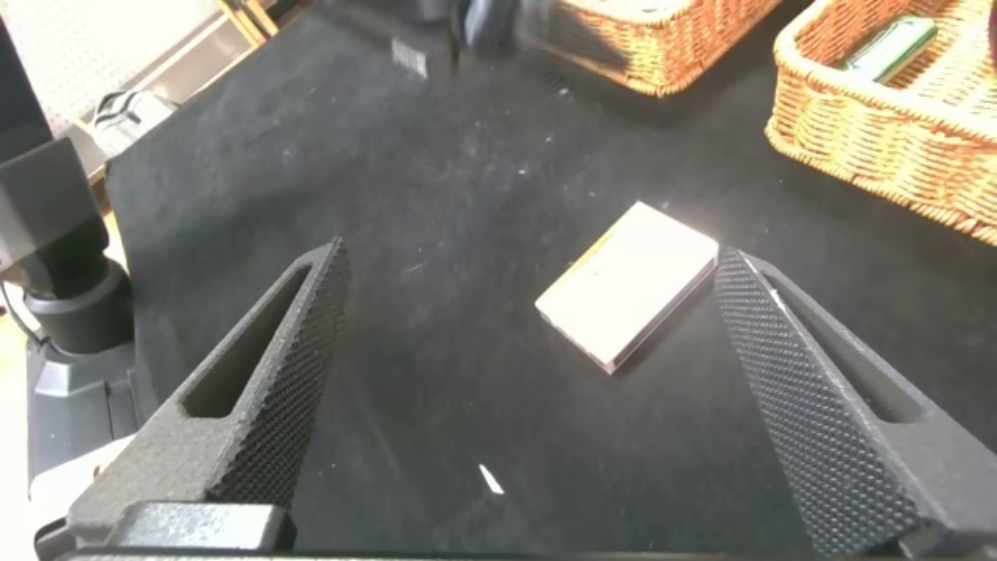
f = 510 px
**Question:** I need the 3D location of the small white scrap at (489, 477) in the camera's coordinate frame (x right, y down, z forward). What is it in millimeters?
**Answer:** (-3, 109, 287)

